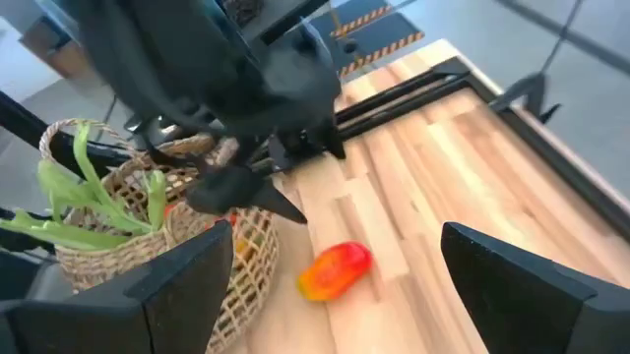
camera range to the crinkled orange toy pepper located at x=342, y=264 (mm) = 459
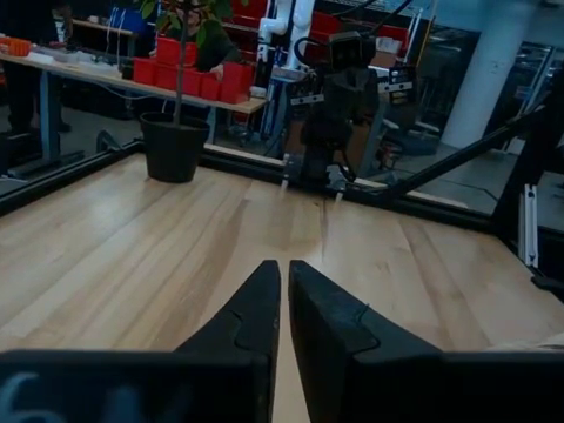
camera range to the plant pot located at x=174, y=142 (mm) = 623
